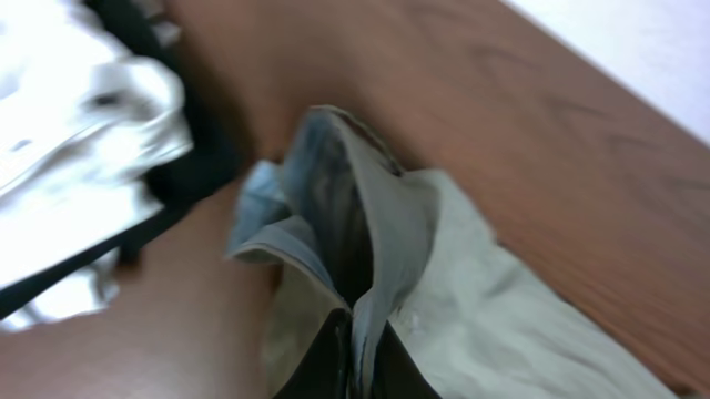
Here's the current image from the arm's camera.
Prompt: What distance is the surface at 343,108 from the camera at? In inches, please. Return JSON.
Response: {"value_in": 12.6}

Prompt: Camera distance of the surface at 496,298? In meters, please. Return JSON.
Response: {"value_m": 0.322}

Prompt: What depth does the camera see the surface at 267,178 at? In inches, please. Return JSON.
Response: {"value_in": 10.8}

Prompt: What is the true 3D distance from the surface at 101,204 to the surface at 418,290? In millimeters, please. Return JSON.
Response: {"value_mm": 230}

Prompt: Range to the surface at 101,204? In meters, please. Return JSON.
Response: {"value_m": 0.145}

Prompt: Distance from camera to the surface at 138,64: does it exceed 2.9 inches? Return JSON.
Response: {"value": true}

